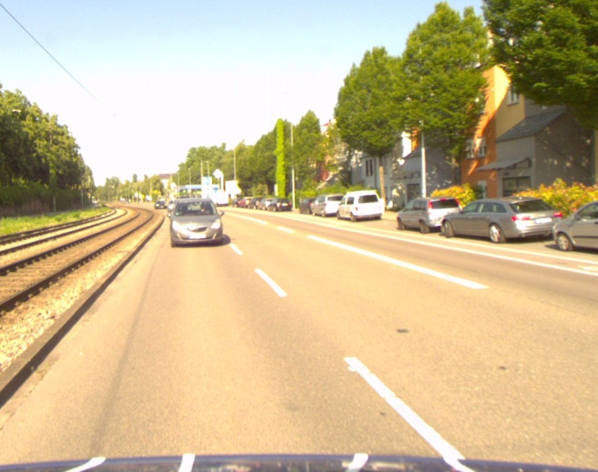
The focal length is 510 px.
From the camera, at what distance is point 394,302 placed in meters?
8.19

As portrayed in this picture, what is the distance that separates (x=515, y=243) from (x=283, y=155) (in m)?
51.2

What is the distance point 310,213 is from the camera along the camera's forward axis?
44276mm

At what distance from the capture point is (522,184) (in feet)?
88.1

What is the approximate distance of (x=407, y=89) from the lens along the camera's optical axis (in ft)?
105

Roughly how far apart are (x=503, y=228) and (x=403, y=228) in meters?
7.71

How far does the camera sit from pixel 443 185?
3687 centimetres

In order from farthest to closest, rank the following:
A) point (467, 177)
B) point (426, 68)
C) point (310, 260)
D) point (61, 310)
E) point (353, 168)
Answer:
1. point (353, 168)
2. point (467, 177)
3. point (426, 68)
4. point (310, 260)
5. point (61, 310)

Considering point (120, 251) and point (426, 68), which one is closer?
point (120, 251)

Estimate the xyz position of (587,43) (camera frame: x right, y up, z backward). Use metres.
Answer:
(9.01, 6.31, -18.60)

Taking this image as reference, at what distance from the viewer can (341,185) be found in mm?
49916

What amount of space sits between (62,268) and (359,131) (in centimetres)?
3108

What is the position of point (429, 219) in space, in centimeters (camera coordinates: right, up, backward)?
(510, 76, -2305)

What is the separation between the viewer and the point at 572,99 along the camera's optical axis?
20977 millimetres

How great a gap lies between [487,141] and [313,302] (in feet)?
94.3

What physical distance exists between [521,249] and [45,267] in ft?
46.9

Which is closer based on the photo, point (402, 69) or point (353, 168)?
point (402, 69)

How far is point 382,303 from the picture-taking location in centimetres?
808

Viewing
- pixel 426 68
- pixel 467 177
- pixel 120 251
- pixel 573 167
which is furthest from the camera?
pixel 467 177

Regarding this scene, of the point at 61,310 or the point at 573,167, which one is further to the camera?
the point at 573,167

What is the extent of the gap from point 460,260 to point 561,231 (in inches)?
159

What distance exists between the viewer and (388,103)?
3888 cm

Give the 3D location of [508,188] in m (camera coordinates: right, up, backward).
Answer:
(9.92, 2.48, -28.15)
